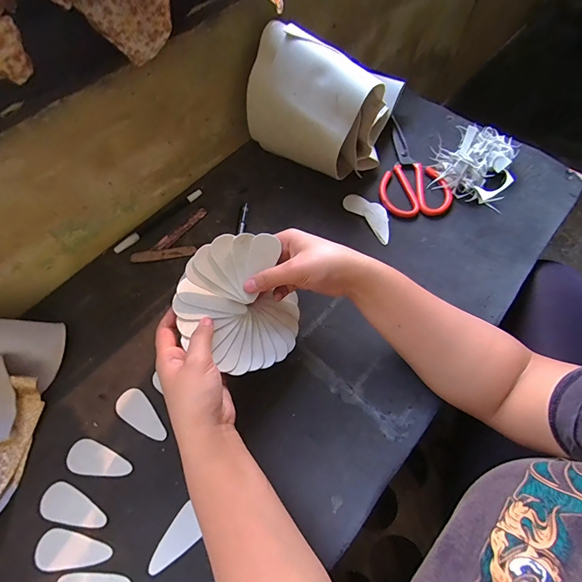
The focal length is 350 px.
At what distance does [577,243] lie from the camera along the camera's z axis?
1028 mm

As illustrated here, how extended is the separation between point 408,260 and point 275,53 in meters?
0.315

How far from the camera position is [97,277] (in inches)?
18.36

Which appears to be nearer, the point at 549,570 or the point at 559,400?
the point at 549,570

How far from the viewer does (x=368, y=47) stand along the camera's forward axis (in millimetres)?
627

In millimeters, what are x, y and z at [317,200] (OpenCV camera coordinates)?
(39, -134, 521)

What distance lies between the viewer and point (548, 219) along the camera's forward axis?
0.483 m

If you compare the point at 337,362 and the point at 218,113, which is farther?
the point at 218,113

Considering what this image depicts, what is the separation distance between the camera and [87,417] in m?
0.388

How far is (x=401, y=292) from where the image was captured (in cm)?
34.3

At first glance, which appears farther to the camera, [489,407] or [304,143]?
[304,143]

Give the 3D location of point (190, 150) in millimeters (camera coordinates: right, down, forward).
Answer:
(-143, -199, 497)

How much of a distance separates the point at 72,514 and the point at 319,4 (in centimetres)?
72.7

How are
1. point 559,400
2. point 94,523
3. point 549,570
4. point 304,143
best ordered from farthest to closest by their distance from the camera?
1. point 304,143
2. point 94,523
3. point 559,400
4. point 549,570

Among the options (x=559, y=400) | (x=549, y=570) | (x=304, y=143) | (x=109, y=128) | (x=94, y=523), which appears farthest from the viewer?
(x=304, y=143)

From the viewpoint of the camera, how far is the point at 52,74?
32.8 centimetres

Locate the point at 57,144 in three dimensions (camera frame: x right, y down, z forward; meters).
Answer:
(-0.242, -0.151, 0.362)

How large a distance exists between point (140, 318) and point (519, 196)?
0.553 m

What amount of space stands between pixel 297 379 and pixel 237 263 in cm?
15.1

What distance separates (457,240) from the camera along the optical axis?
480mm

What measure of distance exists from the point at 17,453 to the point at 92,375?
0.100 meters

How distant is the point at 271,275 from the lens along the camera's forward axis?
340 mm

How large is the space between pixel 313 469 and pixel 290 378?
0.315ft
